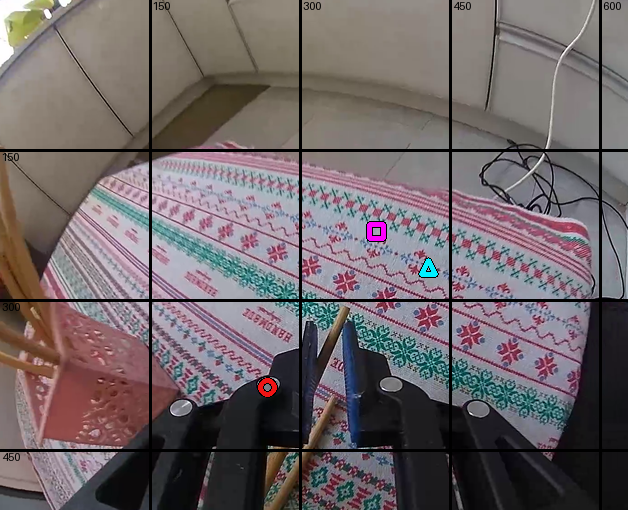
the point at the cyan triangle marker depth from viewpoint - 17.2cm
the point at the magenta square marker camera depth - 19.4cm
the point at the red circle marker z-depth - 7.6cm
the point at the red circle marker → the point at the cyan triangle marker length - 13.4cm
